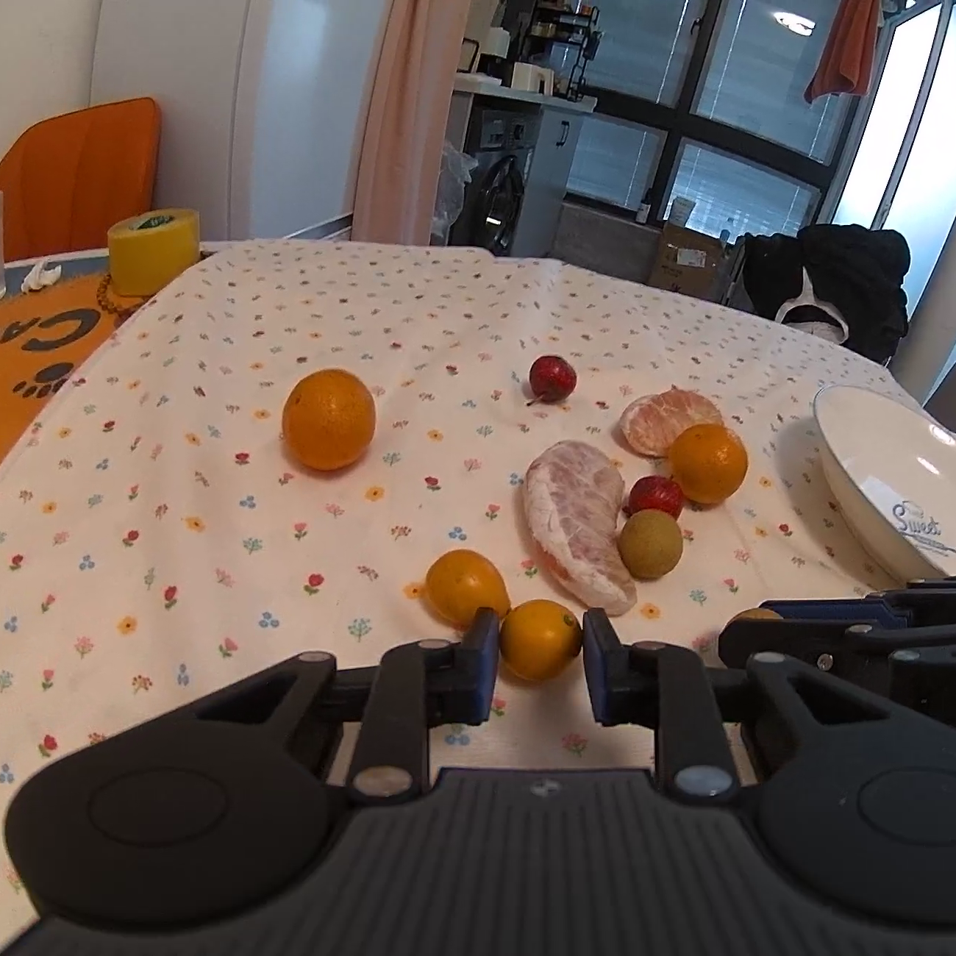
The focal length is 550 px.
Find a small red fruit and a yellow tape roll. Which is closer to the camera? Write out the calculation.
Small red fruit: pixel (653, 493), depth ≈ 22.9 cm
Yellow tape roll: pixel (154, 247), depth ≈ 29.6 cm
Comparison: 22.9 < 29.6
Answer: small red fruit
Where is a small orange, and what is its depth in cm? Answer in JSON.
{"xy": [330, 416], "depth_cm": 20.1}
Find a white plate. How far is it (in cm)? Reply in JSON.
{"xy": [926, 509], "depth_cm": 30.6}
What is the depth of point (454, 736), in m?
0.147
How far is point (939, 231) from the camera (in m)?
1.033
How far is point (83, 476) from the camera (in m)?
0.175
